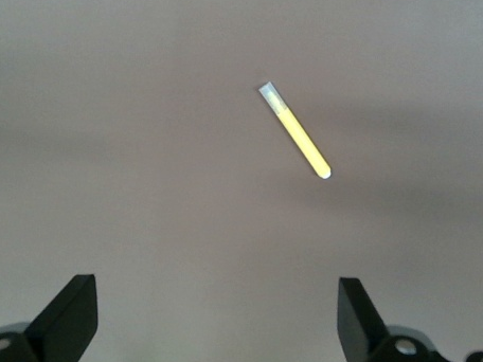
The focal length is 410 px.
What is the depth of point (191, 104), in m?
0.47
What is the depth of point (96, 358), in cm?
58.0
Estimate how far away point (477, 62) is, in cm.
45.5
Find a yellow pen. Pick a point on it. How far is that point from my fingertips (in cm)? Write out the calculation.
Where the fingertips would meet: at (221, 287), depth ≈ 16.4 cm
Yellow pen: at (297, 131), depth ≈ 47.5 cm
Forward = object depth - fingertip depth = 47.5 - 16.4 = 31.1 cm
Right of the fingertips ≈ 6.7 cm
Down from the fingertips ≈ -6.7 cm
Straight-line distance = √(forward² + right² + down²) = √(31.1² + 6.7² + (-6.7)²) = 32.5 cm
